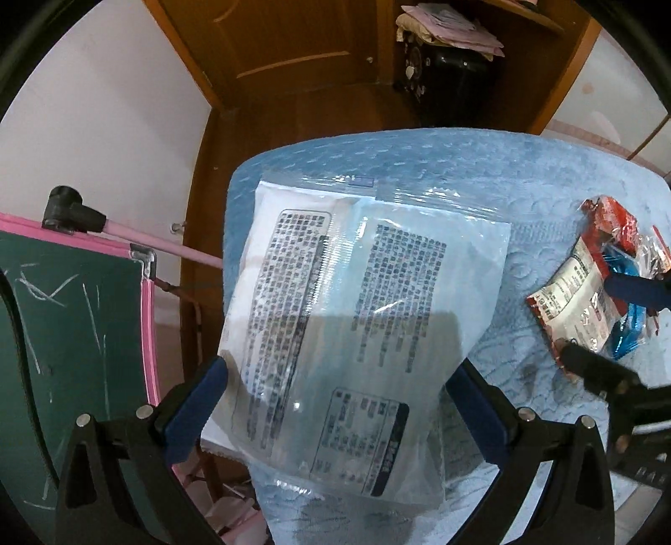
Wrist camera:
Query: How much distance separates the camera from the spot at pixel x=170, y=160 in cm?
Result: 73.9 cm
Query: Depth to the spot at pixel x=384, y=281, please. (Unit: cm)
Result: 9.3 cm
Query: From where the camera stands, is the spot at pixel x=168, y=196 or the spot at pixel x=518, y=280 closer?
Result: the spot at pixel x=518, y=280
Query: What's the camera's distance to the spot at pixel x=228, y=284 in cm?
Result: 13.7 cm
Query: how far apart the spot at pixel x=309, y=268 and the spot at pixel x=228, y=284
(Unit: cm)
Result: 6.2 cm
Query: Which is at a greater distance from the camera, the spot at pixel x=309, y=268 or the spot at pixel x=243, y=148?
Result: the spot at pixel x=243, y=148
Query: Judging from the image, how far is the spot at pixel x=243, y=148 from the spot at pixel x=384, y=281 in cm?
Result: 114.1 cm
